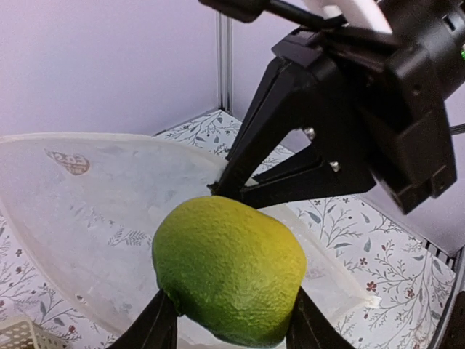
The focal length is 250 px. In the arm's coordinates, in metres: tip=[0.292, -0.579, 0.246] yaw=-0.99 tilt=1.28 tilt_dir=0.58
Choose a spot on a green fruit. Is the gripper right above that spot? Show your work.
Green fruit: pixel (229, 265)
Spot straight below the gripper: (231, 296)
Error right in the image ≈ -0.001 m
Error up in the image ≈ 0.002 m
Image right, in the arm's axes = (cos(yaw), sin(yaw)) = (cos(-0.99), sin(-0.99)) = (0.549, -0.836)
Image up, in the arm's axes = (-sin(yaw), cos(yaw)) = (0.836, 0.549)
Move = error right × image right + error up × image up = -0.001 × (0.549, -0.836) + 0.002 × (0.836, 0.549) = (0.001, 0.002) m
Target = tip + move = (0.292, -0.579) + (0.001, 0.002) = (0.293, -0.577) m
Distance to move = √(0.001² + 0.002²) = 0.002 m
Lined up (within 0.02 m)? 0.002 < 0.02, so yes
